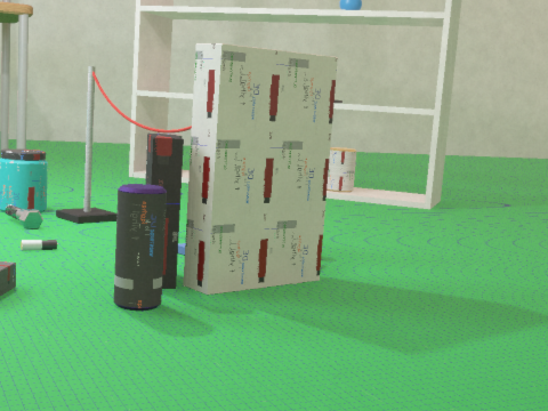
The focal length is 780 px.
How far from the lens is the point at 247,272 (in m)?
0.972

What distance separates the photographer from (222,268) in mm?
945

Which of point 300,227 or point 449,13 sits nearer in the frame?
point 300,227

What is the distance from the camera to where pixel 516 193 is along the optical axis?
2.444 m

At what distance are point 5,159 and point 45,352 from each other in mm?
801

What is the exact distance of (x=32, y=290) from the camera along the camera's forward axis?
89.8cm

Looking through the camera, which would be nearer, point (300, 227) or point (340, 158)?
point (300, 227)

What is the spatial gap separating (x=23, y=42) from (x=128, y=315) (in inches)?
64.47

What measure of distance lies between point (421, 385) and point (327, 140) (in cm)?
42.4

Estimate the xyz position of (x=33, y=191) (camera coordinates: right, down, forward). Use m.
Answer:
(-0.439, -0.026, 1.416)

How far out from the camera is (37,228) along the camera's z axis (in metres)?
1.281

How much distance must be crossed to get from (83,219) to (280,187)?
0.512 m

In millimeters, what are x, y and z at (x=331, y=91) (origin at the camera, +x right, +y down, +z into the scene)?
(74, -147, 1021)

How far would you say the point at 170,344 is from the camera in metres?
0.742

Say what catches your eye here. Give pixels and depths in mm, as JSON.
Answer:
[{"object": "jar", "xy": [22, 179], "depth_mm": 1403}, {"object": "box", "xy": [257, 167], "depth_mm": 958}]

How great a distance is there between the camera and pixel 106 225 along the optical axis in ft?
4.479

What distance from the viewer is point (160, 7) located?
2.080 meters

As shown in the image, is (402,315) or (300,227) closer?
(402,315)
